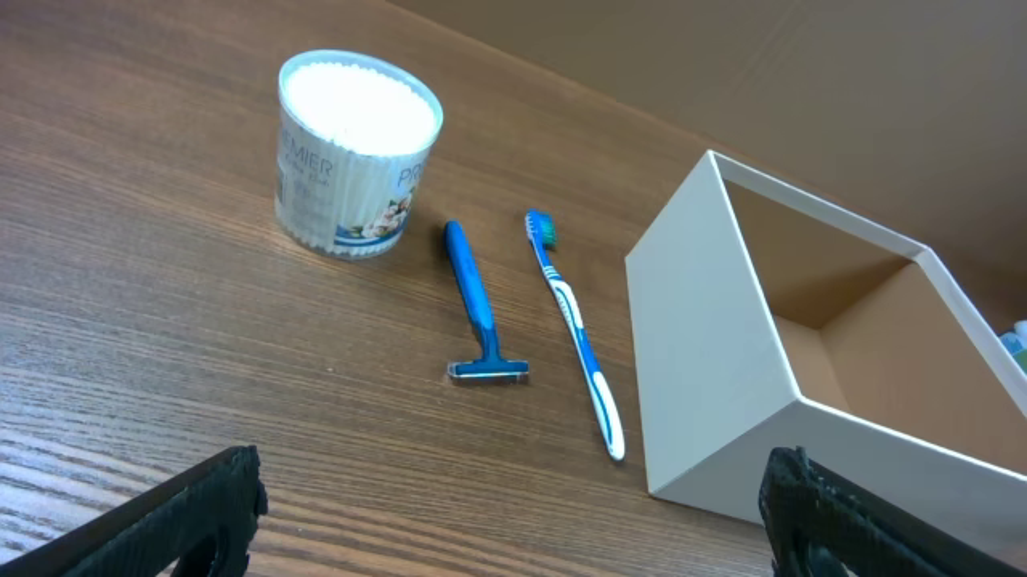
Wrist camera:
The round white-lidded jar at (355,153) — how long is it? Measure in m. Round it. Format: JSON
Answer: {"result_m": 0.11}
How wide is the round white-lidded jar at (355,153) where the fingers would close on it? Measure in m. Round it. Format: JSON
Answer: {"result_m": 0.07}
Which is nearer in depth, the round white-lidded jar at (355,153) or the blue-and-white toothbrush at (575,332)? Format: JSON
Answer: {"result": "round white-lidded jar"}
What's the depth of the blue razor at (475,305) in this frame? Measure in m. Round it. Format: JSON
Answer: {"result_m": 0.29}
